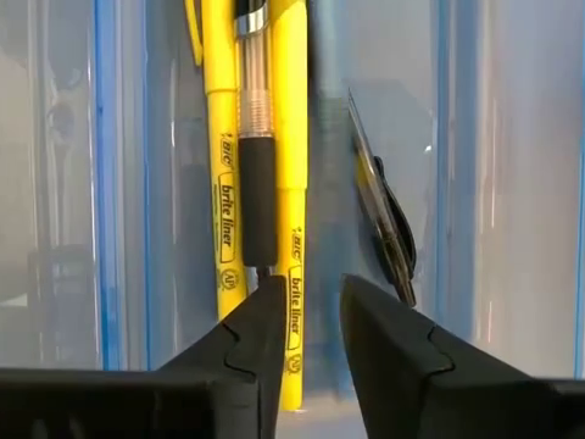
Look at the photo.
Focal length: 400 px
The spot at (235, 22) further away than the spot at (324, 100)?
No
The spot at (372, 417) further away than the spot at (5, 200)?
No
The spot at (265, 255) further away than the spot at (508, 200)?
No
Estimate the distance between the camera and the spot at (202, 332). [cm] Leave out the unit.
13.2
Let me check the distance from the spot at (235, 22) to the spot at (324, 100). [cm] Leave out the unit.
4.0
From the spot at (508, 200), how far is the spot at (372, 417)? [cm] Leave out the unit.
12.9
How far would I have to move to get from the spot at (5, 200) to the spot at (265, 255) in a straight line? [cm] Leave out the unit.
8.0
